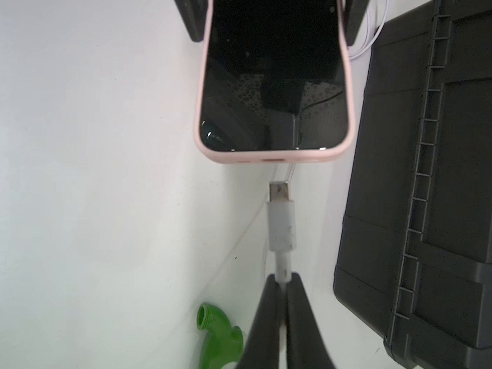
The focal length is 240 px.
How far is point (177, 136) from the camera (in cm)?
21.7
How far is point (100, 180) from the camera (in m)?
0.18
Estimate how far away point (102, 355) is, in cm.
19.2
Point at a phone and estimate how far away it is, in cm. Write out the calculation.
Position in the image: (275, 106)
Endpoints: (204, 51), (347, 51)
Apparent size = 347 - 204 = 143 px
Physical size ~ 7.1 cm
Distance = focal length * physical size / apparent size = 240 * 7.1 / 143 = 11.9 cm
